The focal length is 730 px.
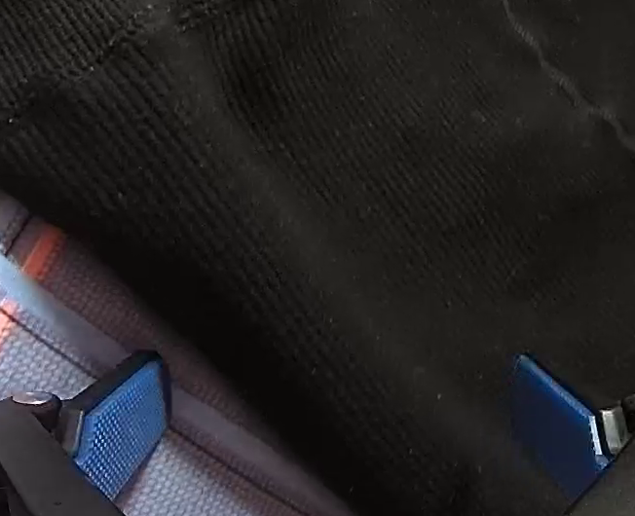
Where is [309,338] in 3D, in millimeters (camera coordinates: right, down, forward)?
(-2, 18, 161)

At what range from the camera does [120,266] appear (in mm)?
150

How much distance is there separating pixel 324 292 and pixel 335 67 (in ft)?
0.203

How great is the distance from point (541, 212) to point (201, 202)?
0.114 m

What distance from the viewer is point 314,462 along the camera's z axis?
0.169 metres

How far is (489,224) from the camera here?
8.13 inches

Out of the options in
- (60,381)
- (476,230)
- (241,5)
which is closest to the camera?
(60,381)

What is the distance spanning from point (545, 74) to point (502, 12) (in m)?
0.025

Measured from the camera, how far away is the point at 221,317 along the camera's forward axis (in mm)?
155

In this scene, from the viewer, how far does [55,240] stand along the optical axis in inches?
5.87

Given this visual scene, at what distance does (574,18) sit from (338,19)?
100 mm

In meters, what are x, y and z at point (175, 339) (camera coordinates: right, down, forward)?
(-0.032, 0.018, 0.161)

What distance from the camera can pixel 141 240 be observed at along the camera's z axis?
14.6 cm

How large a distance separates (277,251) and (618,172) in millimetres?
137

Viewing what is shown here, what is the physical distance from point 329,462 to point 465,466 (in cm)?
3.6

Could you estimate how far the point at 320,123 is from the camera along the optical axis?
0.184m

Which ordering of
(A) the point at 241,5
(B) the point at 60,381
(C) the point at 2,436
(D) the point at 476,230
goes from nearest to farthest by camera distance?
1. (C) the point at 2,436
2. (B) the point at 60,381
3. (A) the point at 241,5
4. (D) the point at 476,230

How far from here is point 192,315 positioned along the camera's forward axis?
15.5 cm

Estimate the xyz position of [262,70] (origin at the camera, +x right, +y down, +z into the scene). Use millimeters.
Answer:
(-14, -46, 174)

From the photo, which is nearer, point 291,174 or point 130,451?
point 130,451

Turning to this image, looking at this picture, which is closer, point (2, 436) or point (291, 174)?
point (2, 436)

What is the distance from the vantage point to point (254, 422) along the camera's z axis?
168 millimetres
